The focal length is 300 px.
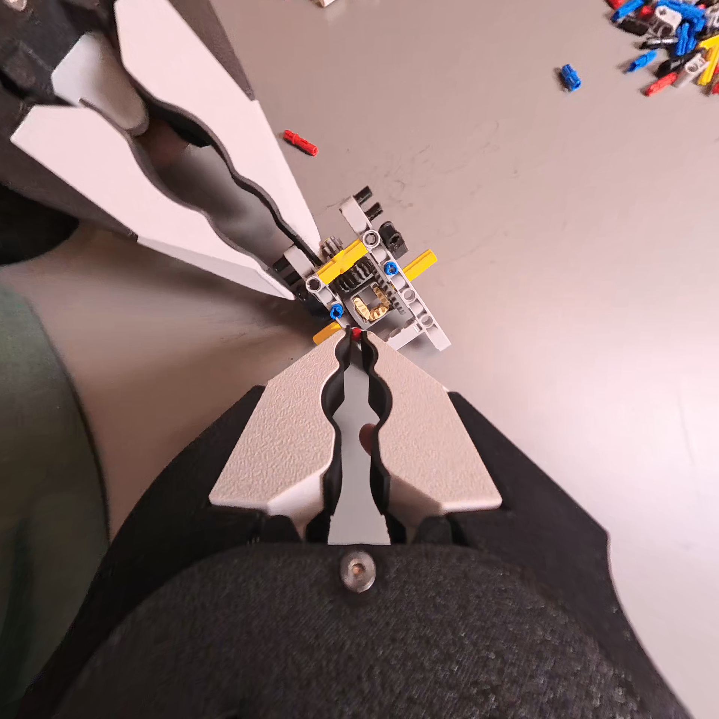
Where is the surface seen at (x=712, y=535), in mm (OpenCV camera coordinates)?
(177, 88, 151)

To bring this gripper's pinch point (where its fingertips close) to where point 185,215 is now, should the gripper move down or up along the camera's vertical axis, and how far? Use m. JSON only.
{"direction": "up", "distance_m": 0.041}

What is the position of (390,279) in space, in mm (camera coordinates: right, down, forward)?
(15, -37, 140)

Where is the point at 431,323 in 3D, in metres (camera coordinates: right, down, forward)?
(0.037, -0.018, 0.152)

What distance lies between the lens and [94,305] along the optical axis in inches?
7.61

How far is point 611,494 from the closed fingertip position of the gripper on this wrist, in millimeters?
156

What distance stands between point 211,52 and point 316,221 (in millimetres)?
88

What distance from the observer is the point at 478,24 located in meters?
0.19

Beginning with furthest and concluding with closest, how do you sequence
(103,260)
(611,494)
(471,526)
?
(103,260)
(611,494)
(471,526)

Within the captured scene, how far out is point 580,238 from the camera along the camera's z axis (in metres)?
0.17

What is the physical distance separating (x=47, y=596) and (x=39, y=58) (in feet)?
0.72

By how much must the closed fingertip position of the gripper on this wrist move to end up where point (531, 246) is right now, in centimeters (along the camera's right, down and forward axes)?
(9.8, -5.0, 2.0)

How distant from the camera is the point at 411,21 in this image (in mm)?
192

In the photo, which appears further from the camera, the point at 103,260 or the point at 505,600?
the point at 103,260

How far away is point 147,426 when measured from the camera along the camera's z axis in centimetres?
18.3

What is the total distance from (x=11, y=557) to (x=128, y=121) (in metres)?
0.20

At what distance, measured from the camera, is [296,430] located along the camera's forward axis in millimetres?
81

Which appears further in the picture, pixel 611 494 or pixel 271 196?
pixel 611 494

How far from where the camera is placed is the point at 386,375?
10.2 centimetres

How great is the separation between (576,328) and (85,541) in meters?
0.29

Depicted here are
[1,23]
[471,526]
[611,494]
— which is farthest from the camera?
[611,494]

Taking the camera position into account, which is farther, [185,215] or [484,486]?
[185,215]

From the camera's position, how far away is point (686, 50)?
0.17m

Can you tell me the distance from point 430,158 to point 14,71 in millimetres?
177

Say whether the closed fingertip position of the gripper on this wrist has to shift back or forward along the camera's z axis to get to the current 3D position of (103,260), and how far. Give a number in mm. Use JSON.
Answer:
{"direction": "forward", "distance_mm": 43}

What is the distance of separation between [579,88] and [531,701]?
0.27 meters

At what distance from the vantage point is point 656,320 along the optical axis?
163mm
